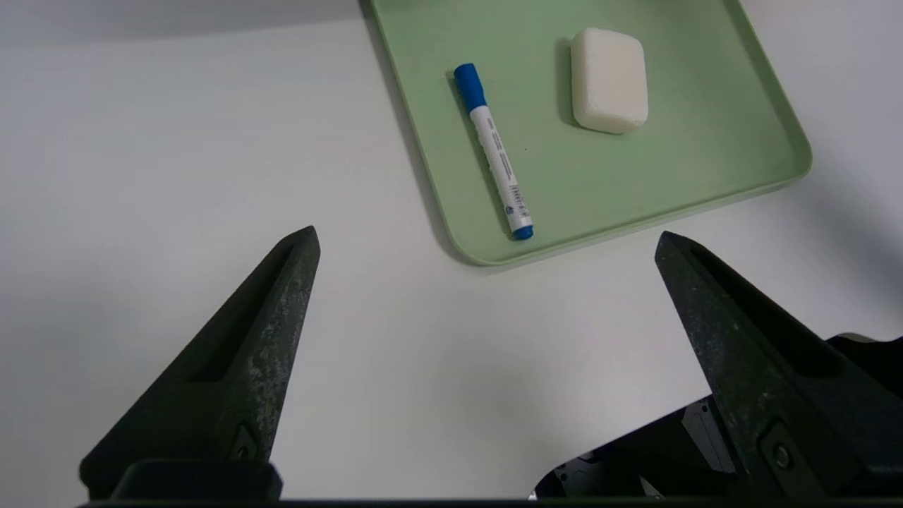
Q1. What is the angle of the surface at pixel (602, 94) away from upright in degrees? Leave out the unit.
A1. 87

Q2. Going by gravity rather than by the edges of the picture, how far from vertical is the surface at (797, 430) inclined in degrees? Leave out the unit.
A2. 16

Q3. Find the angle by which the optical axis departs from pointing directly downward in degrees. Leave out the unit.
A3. 21

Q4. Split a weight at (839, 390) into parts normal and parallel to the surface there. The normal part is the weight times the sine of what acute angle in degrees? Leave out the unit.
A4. 42

